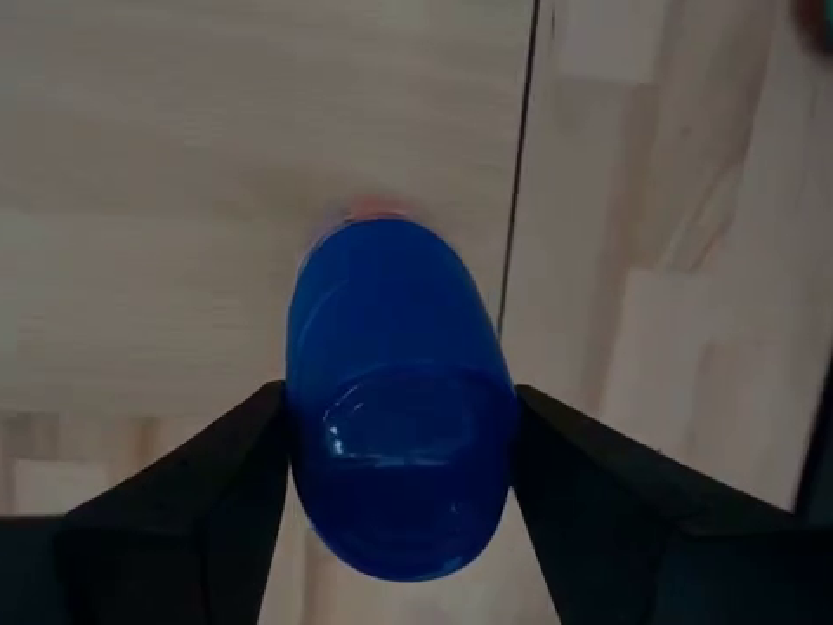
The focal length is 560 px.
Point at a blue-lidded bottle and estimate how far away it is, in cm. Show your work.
Pixel: (403, 398)
Edges: (288, 390), (512, 390)
Size in the image = 512 − 288 = 224 px
True size ≈ 3.8 cm
Depth = focal length × true size ÷ size in the image = 560 × 3.8 ÷ 224 = 9.5 cm
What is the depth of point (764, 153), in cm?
24.9
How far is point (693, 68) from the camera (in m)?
0.238
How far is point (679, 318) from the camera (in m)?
0.265
